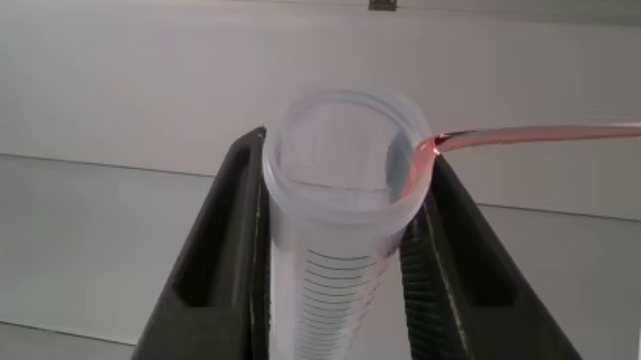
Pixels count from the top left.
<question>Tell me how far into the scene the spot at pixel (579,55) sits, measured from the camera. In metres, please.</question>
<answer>About 0.788 metres</answer>
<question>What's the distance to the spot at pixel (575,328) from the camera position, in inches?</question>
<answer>About 39.4 inches</answer>
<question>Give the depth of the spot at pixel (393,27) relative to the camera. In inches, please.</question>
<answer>About 31.6 inches</answer>
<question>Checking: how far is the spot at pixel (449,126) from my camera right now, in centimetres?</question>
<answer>About 91.0 centimetres</answer>
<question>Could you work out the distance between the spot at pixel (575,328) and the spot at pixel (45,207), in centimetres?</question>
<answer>About 117.7 centimetres</answer>
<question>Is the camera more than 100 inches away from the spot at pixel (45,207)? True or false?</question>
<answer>False</answer>
